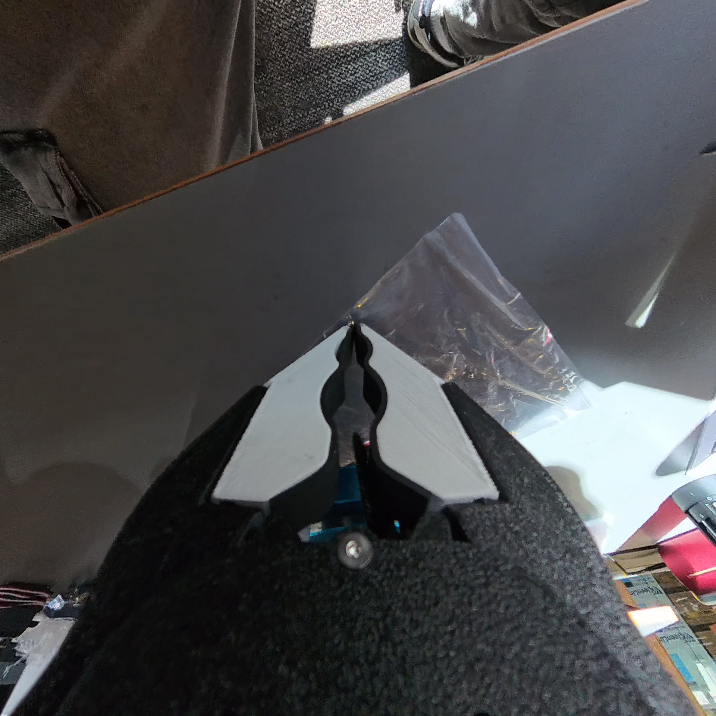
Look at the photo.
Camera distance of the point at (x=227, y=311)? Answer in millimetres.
approx. 142 millimeters

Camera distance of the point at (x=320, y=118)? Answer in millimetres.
approx. 692 millimeters

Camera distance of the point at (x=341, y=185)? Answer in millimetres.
approx. 113 millimeters

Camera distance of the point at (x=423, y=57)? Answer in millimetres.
approx. 639 millimeters

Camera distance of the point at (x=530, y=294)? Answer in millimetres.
approx. 148 millimeters

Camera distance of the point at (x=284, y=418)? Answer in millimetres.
approx. 83 millimeters

